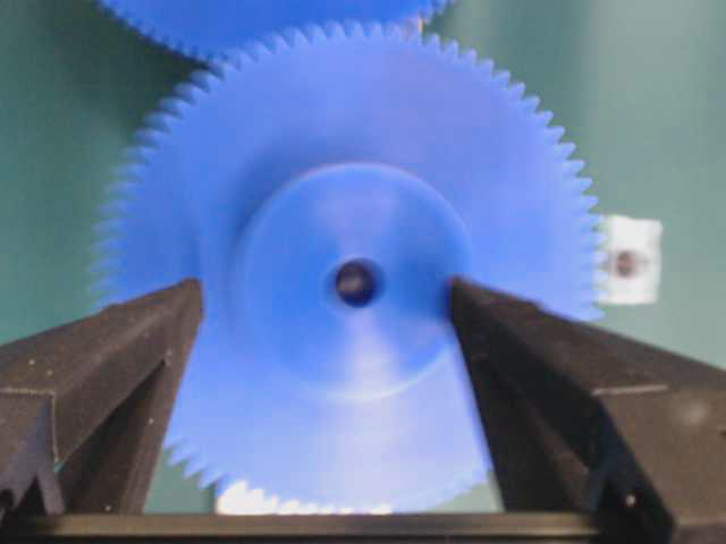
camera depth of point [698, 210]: 10.7 inches.
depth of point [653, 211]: 10.8 inches.
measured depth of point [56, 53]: 11.0 inches.
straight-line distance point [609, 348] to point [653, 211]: 7.2 inches.
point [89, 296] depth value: 11.4 inches.
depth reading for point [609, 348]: 4.3 inches.
